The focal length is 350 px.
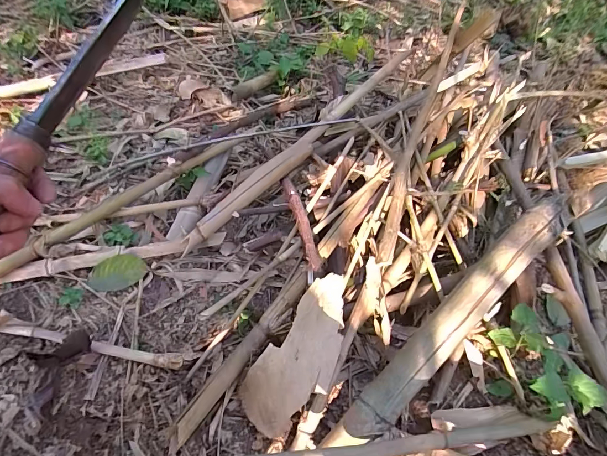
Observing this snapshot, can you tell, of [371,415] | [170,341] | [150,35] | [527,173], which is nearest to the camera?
[371,415]

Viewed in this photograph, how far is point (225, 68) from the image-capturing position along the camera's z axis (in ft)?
3.86

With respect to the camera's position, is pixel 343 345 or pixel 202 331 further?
pixel 202 331

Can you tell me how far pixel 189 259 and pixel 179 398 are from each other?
0.26 metres

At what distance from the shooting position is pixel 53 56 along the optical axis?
115.1 cm

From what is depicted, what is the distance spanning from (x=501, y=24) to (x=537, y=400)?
63.58 inches

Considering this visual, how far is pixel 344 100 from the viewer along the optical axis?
31.37 inches

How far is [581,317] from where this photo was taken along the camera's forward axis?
0.60m

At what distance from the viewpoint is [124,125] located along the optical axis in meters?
0.97

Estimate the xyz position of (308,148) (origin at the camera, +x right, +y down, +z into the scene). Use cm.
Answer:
(1.1, -16.4, 72.8)

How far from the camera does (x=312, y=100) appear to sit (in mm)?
1130

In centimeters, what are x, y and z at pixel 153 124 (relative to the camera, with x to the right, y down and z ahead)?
(-40.7, -28.2, 96.5)

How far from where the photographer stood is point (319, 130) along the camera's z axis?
78.2cm

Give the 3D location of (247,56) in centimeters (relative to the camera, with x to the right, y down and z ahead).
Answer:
(-19.5, -59.4, 122.9)

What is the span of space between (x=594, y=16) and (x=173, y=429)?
2324mm

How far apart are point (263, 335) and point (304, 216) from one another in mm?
230

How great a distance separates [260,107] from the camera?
3.388 feet

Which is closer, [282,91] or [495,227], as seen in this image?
[495,227]

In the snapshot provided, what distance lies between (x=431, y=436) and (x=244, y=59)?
1.22 m

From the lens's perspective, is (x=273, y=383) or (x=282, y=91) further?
(x=282, y=91)

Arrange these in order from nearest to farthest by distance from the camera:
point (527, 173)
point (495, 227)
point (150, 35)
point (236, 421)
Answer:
point (236, 421) < point (495, 227) < point (527, 173) < point (150, 35)

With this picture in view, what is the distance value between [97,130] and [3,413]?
691mm

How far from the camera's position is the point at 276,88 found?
113.4cm
